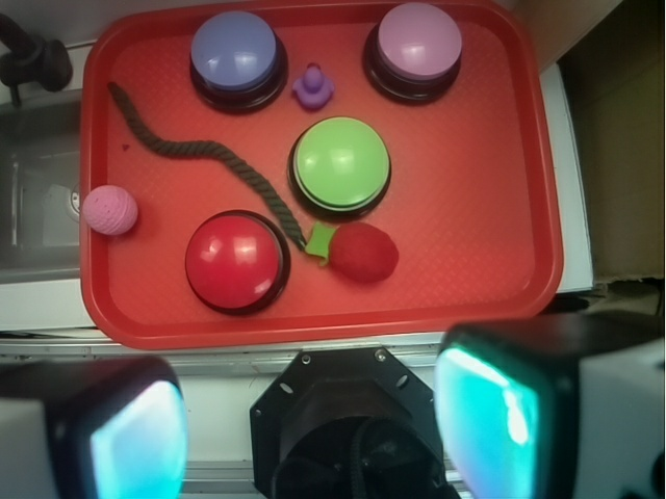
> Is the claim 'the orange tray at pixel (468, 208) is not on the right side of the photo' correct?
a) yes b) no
b) no
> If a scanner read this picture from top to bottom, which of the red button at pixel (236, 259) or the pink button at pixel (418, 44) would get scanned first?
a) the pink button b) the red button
a) the pink button
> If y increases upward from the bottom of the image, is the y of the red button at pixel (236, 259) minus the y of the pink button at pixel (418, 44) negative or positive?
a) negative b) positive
a) negative
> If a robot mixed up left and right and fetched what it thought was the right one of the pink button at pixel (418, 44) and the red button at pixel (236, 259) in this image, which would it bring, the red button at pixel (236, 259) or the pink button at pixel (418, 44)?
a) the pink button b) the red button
b) the red button
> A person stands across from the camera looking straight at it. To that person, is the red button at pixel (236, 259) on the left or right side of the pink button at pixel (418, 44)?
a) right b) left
a) right
